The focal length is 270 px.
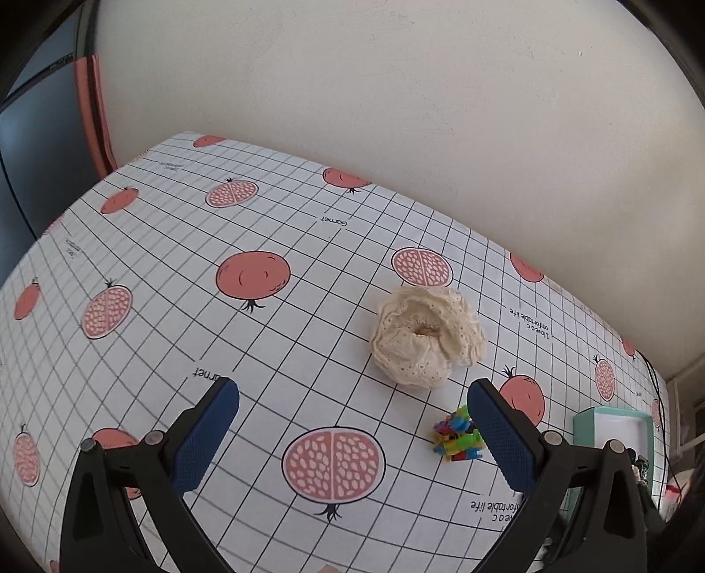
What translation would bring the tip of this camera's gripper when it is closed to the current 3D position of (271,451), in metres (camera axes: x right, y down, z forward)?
(-0.054, 0.067, 0.032)

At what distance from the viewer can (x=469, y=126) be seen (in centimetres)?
28.8

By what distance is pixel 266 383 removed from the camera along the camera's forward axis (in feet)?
0.624

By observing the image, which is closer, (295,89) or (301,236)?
(301,236)

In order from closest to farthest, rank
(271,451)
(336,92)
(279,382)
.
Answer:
(271,451)
(279,382)
(336,92)

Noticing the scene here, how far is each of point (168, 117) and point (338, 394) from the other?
2.527 feet

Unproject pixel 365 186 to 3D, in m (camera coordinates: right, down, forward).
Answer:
(0.022, -0.163, 0.351)

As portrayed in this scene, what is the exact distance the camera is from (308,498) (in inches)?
5.84

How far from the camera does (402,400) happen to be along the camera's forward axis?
20.0cm

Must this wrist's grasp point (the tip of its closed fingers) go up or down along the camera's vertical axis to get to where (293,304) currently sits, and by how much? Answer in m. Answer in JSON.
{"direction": "up", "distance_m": 0.034}

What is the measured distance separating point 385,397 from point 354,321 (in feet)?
0.233

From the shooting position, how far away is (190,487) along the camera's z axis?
56 mm

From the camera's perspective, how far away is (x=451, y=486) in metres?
0.164

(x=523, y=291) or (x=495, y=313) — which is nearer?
(x=495, y=313)

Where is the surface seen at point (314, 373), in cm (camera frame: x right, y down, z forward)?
(-2.8, 5.3, 20.2)

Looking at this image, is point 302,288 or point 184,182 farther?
point 184,182

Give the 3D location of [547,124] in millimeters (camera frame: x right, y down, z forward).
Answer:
(261, -238, 225)

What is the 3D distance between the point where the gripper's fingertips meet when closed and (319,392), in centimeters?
7.4

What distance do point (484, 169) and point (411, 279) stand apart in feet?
0.723

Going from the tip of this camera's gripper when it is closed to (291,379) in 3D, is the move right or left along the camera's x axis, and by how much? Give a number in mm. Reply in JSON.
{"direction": "left", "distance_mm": 44}

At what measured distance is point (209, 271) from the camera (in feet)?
0.775

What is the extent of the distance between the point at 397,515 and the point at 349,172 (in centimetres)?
46.4

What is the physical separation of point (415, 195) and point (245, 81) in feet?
1.283

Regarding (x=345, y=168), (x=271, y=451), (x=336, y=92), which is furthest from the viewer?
(x=345, y=168)

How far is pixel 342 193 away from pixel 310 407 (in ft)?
0.880

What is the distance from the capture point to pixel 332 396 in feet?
0.638

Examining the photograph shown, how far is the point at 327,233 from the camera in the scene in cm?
28.9
